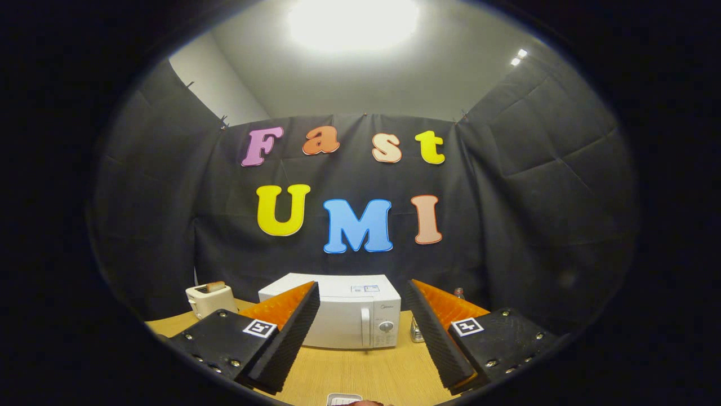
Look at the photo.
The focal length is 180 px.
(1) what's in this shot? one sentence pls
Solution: A fisheye view of a two-jaw gripper facing a white microwave on a wooden table, with colourful letters spelling "Fast UMI" on a black curtain behind it.
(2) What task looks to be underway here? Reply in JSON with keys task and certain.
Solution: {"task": "possibly approaching the kitchen appliance on the table with an open gripper", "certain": false}
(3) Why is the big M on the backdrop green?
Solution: The M is blue, not green.
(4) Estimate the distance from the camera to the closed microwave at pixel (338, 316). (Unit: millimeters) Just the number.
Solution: 406
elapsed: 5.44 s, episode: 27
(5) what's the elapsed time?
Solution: 5.44 s
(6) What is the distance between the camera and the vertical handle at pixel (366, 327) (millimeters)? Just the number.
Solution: 399
